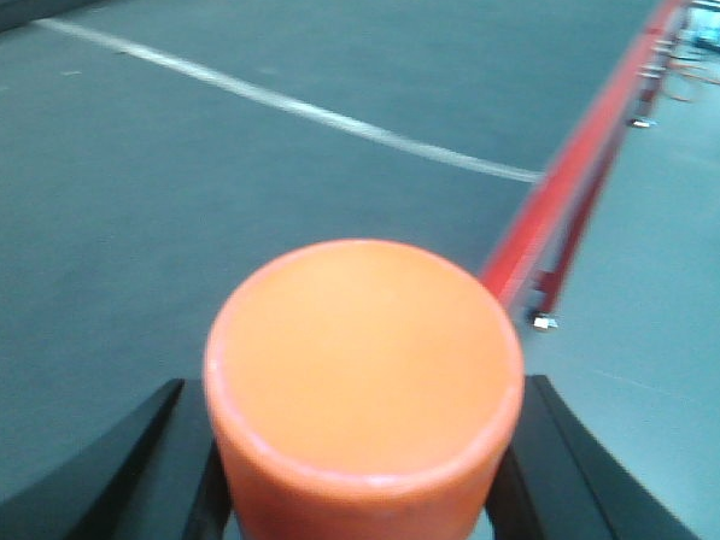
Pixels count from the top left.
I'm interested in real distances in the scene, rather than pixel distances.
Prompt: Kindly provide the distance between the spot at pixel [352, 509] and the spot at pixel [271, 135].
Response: around 0.678 metres

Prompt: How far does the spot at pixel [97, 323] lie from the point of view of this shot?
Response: around 0.460 metres

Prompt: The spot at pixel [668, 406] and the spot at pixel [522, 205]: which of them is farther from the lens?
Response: the spot at pixel [668, 406]

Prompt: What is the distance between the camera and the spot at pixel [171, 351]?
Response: around 0.439 metres

